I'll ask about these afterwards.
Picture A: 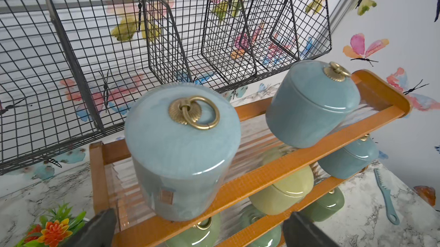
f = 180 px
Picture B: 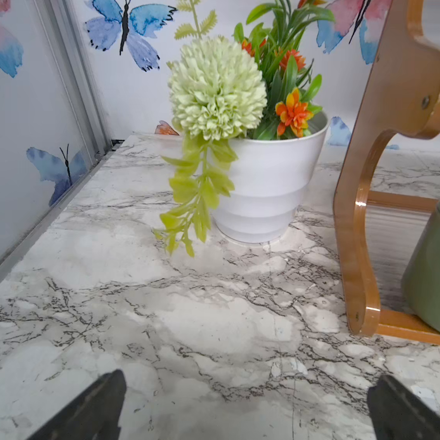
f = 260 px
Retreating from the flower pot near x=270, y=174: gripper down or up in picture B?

down

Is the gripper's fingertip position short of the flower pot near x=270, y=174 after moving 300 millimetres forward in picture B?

no

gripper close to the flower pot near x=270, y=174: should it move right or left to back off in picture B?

left

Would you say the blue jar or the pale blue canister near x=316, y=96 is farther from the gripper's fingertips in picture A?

the blue jar

